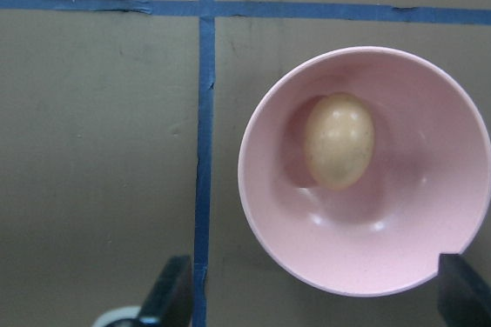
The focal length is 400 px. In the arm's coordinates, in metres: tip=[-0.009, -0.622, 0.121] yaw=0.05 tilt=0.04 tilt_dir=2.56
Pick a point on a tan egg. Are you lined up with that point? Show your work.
Tan egg: at (339, 140)
Going straight down, the gripper lands at: (304, 194)
Offset right in the image ≈ 0.020 m
Offset up in the image ≈ 0.040 m
Image right, in the arm's axes = (cos(yaw), sin(yaw)) = (cos(0.05), sin(0.05)) = (0.999, 0.050)
Image up, in the arm's axes = (-sin(yaw), cos(yaw)) = (-0.050, 0.999)
Move = offset right × image right + offset up × image up = 0.020 × (0.999, 0.050) + 0.040 × (-0.050, 0.999) = (0.018, 0.041) m
New position = tip + move = (-0.009, -0.622) + (0.018, 0.041) = (0.009, -0.581) m
Distance to move = √(0.018² + 0.041²) = 0.045 m
Lined up (within 0.02 m)? 0.045 ≥ 0.02, so no
